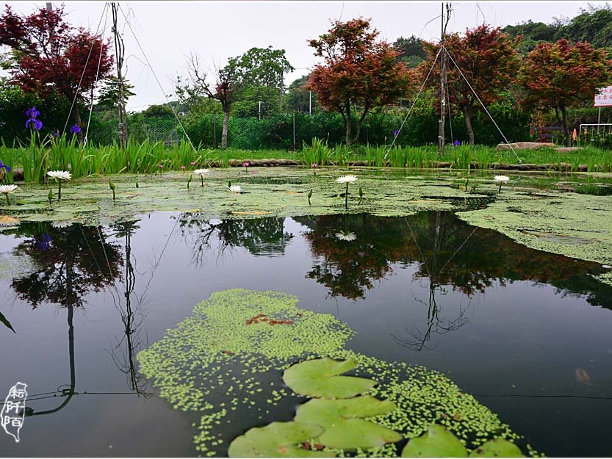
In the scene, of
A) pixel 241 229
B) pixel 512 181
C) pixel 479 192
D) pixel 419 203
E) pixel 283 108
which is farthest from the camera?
pixel 283 108

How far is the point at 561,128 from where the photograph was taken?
14.5 meters

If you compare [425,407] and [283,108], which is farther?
[283,108]

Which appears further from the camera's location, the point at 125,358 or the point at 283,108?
the point at 283,108

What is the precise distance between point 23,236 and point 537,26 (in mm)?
25532

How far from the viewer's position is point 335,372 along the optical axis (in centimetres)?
84

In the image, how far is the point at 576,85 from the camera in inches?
379

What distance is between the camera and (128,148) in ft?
16.4

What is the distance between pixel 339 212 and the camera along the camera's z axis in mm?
2650

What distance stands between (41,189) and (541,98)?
1024 centimetres

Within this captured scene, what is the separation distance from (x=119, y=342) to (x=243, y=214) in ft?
5.29

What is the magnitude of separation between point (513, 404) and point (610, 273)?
0.99m

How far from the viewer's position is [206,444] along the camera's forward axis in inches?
25.5

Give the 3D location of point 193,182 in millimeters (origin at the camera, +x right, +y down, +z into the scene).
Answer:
(-1058, -443, 4248)

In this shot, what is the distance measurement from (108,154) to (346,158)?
387 cm

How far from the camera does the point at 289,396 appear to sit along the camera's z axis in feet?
2.50

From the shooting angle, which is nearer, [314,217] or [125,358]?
[125,358]

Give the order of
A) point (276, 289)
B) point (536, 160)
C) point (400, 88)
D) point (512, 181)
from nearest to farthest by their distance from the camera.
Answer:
point (276, 289), point (512, 181), point (536, 160), point (400, 88)

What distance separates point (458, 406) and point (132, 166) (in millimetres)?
4956

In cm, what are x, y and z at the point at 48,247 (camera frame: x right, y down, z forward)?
(-101, 7, 178)

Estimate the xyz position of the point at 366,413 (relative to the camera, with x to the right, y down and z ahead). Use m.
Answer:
(0.10, 0.29, 0.72)

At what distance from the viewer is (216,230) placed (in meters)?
2.21

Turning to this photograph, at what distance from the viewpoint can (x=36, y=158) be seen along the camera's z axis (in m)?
3.71
